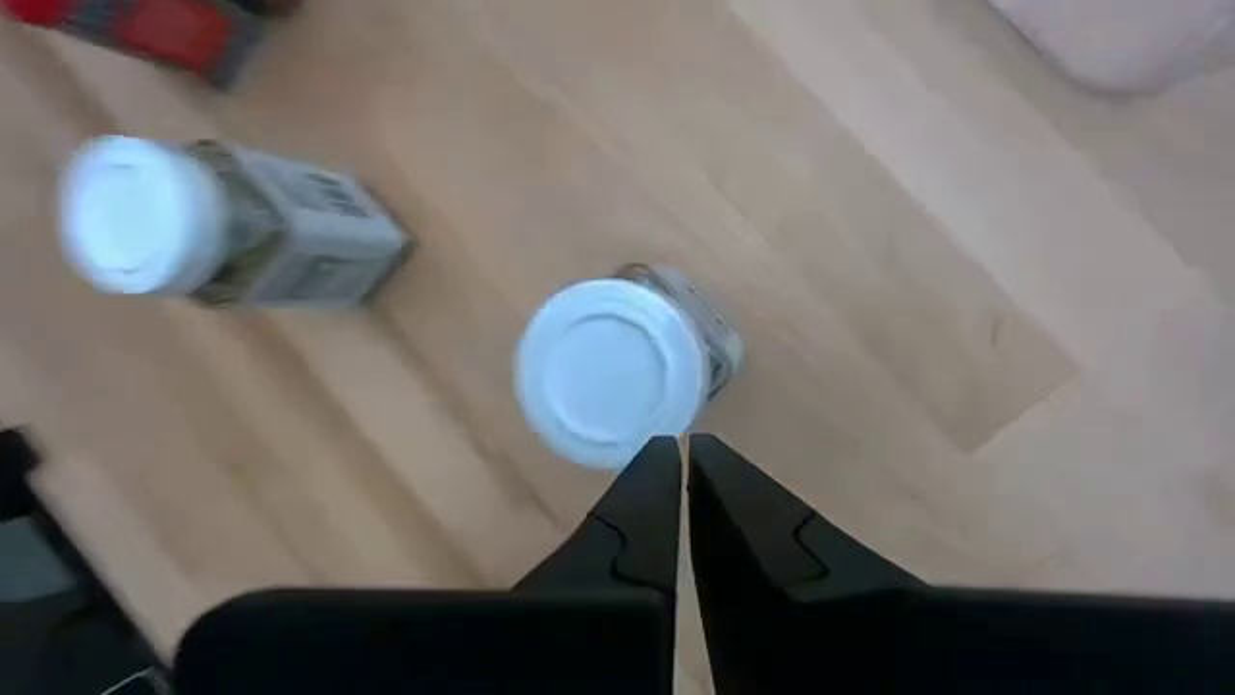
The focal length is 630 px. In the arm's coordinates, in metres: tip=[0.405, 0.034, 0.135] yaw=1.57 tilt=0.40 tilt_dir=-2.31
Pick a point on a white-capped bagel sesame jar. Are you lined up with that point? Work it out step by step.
White-capped bagel sesame jar: pixel (616, 371)
Going straight down, the gripper lands at: (757, 368)
Offset right in the image ≈ -0.023 m
Offset up in the image ≈ 0.010 m
Image right, in the arm's axes = (cos(yaw), sin(yaw)) = (cos(1.57), sin(1.57)) = (0.001, 1.000)
Image up, in the arm's axes = (-sin(yaw), cos(yaw)) = (-1.000, 0.001)
Move = offset right * image right + offset up * image up = -0.023 * (0.001, 1.000) + 0.010 * (-1.000, 0.001) = (-0.010, -0.023) m
Goal = tip + move = (0.405, 0.034) + (-0.010, -0.023) = (0.395, 0.011) m
Distance to move = sqrt((-0.010)^2 + (-0.023)^2) = 0.025 m
Lined up (within 0.02 m)? 0.025 >= 0.02, so no
